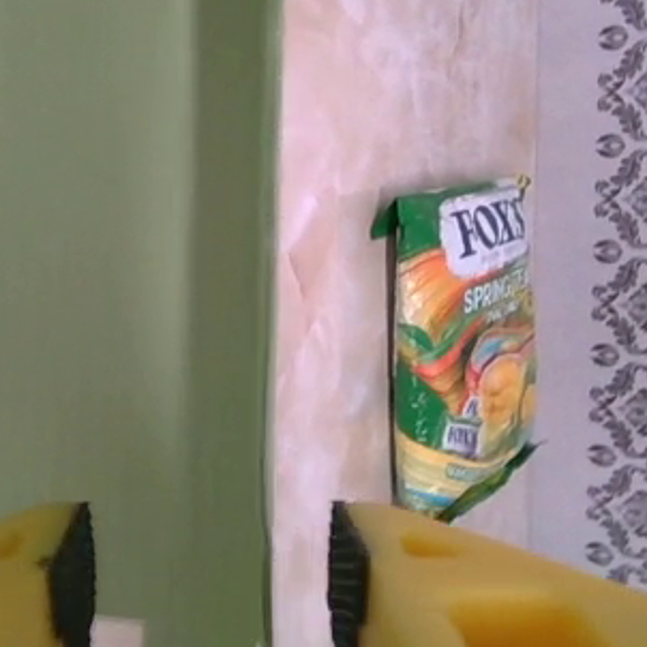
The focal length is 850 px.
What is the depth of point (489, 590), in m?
0.070
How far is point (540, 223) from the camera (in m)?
0.497
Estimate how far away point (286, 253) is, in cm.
29.4
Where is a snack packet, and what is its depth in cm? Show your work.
Position in the image: (457, 241)
Opposite edges: (450, 189), (462, 500)
Span in the image = √((462 − 450)² + (500 − 189)²) = 311 px
Actual span ≈ 13.3 cm
Depth = focal length × actual span ÷ span in the image = 850 × 13.3 ÷ 311 = 36.4 cm
